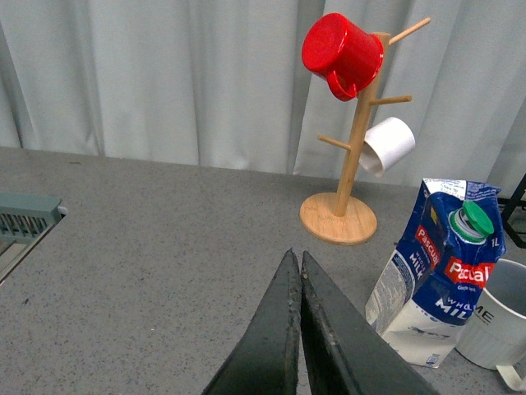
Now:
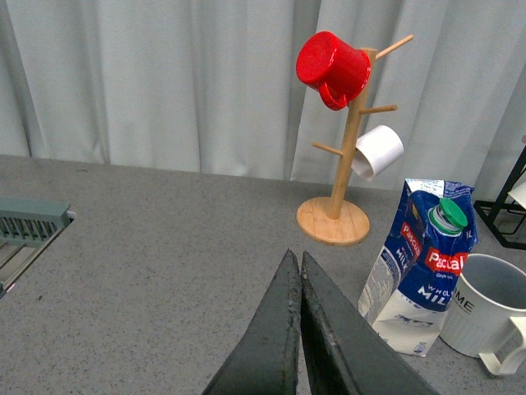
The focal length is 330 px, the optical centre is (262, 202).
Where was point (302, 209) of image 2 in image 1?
[306, 205]
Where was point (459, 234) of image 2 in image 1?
[484, 241]
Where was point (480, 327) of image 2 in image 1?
[499, 339]
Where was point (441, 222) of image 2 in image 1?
[464, 228]
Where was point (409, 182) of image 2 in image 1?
[428, 182]
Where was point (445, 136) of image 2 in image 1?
[458, 128]
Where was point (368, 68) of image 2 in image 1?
[381, 55]
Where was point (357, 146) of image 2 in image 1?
[365, 139]
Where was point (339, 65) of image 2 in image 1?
[350, 51]
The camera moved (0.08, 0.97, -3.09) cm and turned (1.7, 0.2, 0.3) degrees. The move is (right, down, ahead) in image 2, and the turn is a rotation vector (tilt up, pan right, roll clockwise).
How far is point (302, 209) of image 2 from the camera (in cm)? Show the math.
Same point in image 1: (306, 205)
Lens distortion: small
With the camera's turn undone = (306, 205) rotated by (-1.7, -0.2, -0.3) degrees = (305, 215)
Disparity in y = 215 - 209 = 6 px, too small to triangulate
Depth ≈ 60.5 cm
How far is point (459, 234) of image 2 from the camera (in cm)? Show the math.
Same point in image 1: (484, 241)
Lens distortion: small
With the camera's turn undone = (484, 241) rotated by (-1.7, -0.2, -0.3) degrees = (483, 250)
Disparity in x = 483 - 459 = 24 px
Pixels from centre = 483 - 262 = 221 px
Depth = (focal length × move right - pixels from centre × move ahead) / disparity = (330 × 0.08 - 221 × (-3.09)) / 24 = (26.4 - (-682.89)) / 24 = 709.29 / 24 = 29.6 cm
